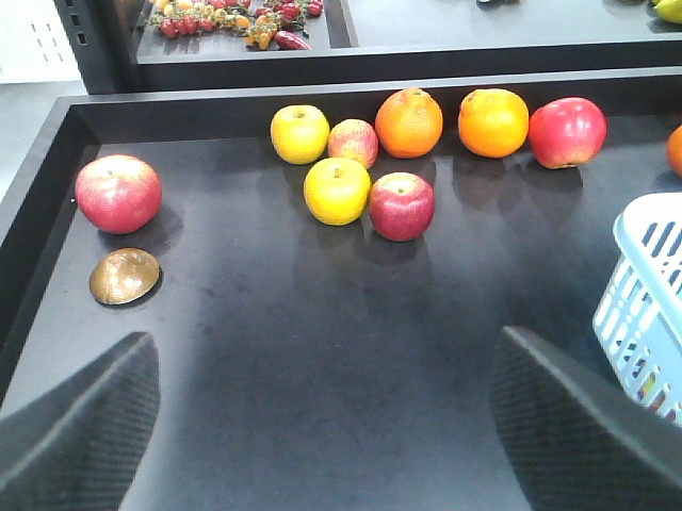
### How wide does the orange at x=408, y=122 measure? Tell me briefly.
To grasp the orange at x=408, y=122, the gripper must open about 0.086 metres.

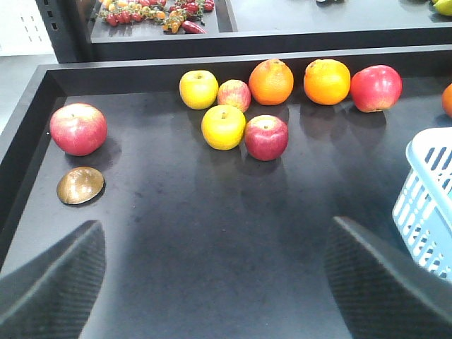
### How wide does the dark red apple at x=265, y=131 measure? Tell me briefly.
To grasp the dark red apple at x=265, y=131, the gripper must open about 0.073 metres.

